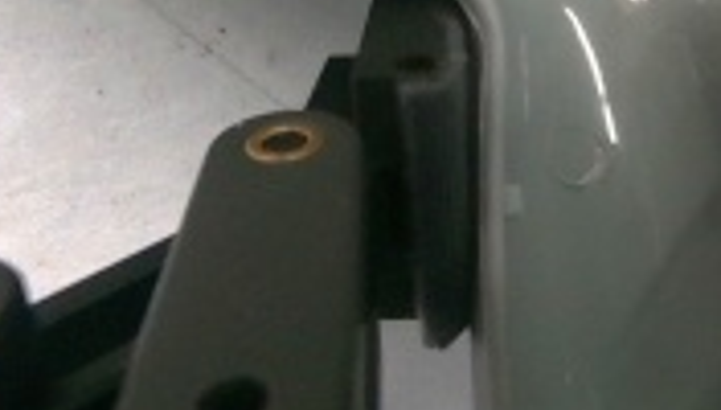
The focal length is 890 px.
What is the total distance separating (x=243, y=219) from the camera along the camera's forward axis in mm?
72

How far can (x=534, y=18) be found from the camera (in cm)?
8.9

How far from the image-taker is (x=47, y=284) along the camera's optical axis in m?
0.113

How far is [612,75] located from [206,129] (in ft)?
0.171

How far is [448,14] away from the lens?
8.7 cm

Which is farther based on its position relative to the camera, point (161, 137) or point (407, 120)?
point (161, 137)

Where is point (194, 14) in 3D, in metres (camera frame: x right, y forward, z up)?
(-0.020, 0.115, 0.024)

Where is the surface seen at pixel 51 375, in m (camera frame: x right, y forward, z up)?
(-0.022, 0.073, -0.012)

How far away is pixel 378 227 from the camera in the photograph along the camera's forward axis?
0.085 meters

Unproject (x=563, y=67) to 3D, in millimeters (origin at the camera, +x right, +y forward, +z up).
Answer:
(20, 87, 14)

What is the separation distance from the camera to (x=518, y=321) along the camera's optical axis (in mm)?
83

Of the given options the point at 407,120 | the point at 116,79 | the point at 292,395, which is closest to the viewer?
the point at 292,395

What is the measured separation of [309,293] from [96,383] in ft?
0.062

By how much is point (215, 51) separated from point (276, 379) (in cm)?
6.6

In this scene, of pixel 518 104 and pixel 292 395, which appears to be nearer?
pixel 292 395

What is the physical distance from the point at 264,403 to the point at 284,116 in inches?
1.25

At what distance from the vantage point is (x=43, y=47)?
0.113m

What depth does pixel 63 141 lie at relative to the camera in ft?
0.372

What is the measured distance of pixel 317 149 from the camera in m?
0.079

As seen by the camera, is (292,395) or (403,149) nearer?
(292,395)

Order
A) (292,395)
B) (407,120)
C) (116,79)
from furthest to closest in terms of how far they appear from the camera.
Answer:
(116,79) > (407,120) > (292,395)

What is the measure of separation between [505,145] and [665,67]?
1.8 centimetres
